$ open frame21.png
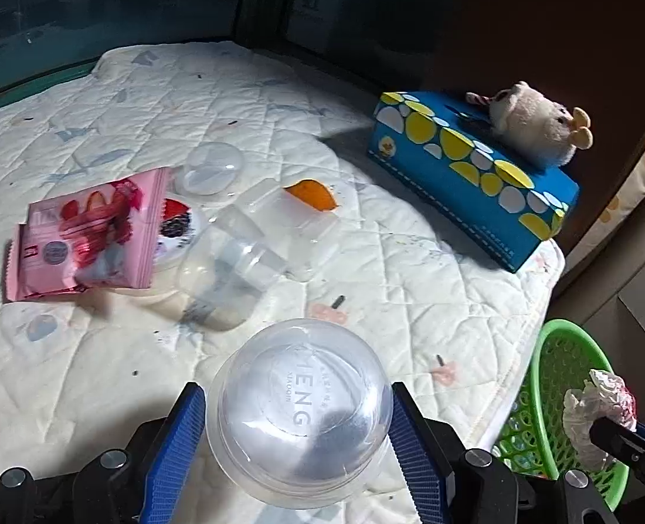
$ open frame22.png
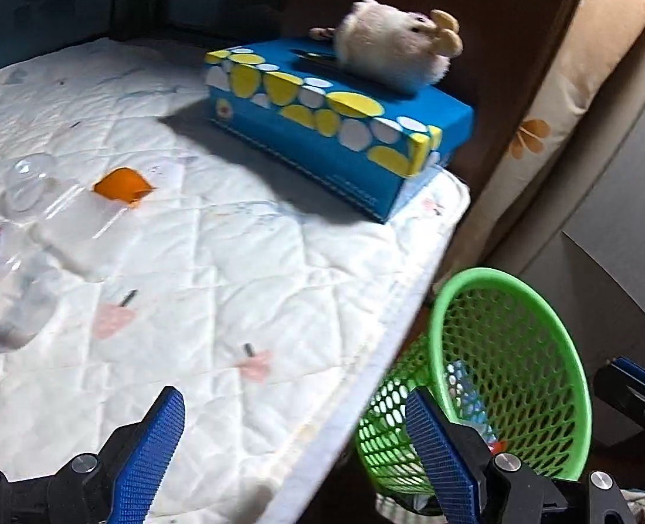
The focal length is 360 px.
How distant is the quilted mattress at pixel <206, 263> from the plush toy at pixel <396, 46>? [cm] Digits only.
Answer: 22.4
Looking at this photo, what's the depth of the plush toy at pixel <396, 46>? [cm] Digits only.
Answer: 24.9
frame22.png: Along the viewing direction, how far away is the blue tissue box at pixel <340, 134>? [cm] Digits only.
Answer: 26.2
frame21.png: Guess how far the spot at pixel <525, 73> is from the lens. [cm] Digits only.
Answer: 36.6
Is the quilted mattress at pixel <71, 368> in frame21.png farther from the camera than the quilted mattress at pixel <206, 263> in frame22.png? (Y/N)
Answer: N
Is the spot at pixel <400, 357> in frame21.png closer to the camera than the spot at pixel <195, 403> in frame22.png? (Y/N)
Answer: N
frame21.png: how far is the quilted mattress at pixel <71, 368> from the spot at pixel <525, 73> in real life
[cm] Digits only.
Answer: 55.0
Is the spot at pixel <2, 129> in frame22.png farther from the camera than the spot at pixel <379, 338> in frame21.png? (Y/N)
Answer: Y
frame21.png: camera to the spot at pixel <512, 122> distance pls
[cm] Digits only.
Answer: 31.3
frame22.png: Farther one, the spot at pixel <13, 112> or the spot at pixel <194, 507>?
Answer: spot at pixel <13, 112>
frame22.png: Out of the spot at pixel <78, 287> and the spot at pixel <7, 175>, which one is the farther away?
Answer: spot at pixel <7, 175>
